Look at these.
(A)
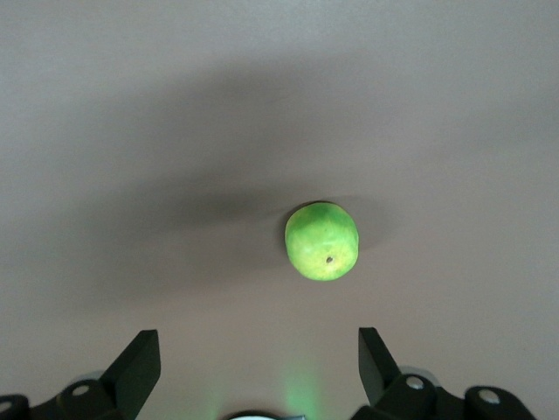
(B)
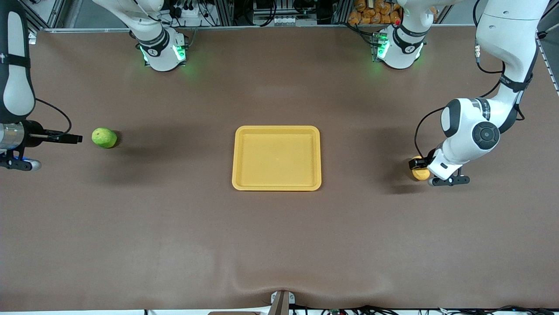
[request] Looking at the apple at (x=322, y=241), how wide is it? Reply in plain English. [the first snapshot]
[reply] About 78 millimeters across.
